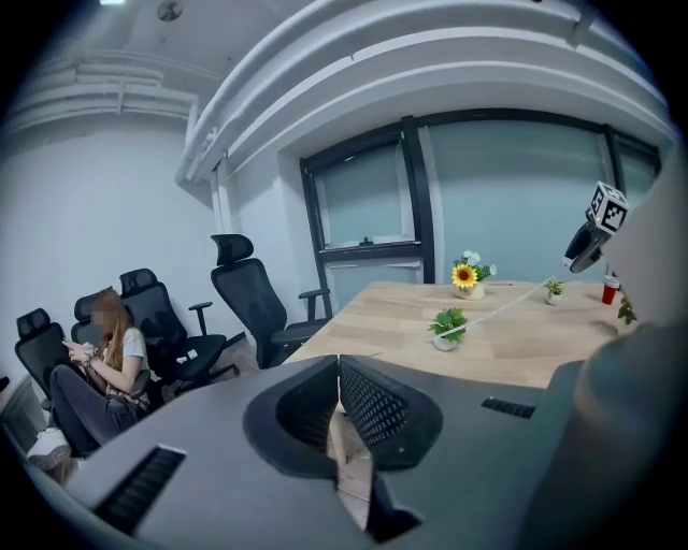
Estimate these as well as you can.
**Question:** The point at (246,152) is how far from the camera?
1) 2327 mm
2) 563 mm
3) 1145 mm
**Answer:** 3

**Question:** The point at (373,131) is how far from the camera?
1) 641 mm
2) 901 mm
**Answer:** 2

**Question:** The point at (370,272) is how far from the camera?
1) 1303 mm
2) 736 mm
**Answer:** 1

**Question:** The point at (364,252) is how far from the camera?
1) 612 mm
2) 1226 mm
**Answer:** 2

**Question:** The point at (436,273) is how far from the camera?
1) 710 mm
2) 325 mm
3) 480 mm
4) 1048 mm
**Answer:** 4

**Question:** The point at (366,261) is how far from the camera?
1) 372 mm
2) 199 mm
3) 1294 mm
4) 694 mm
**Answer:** 3

